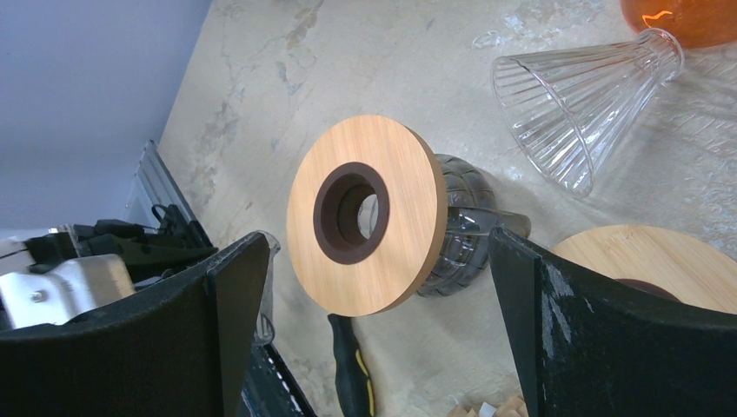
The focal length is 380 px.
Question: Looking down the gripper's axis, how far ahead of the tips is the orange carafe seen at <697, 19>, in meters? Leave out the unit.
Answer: 0.120

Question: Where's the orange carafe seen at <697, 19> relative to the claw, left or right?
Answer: right

